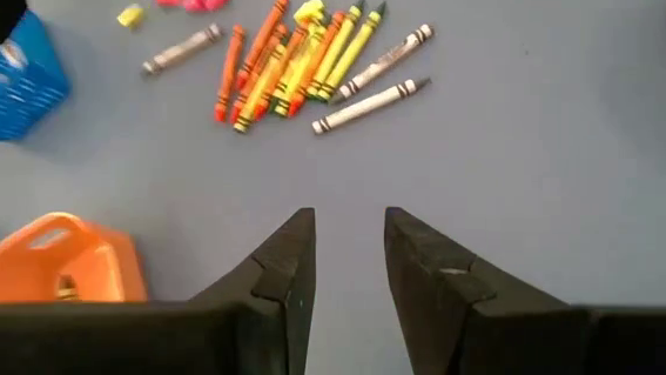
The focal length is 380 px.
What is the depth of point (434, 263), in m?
0.071
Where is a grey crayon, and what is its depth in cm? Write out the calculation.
Location: (417, 38)
Opposite edges: (330, 104), (431, 27)
Apparent size = √((431 − 330)² + (104 − 27)²) = 127 px
True size ≈ 9.0 cm
Depth = focal length × true size ÷ apparent size = 380 × 9.0 ÷ 127 = 26.9 cm
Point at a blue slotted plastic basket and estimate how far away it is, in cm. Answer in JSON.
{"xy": [5, 85], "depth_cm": 33.6}
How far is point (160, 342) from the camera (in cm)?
3.6
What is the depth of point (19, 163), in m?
0.383
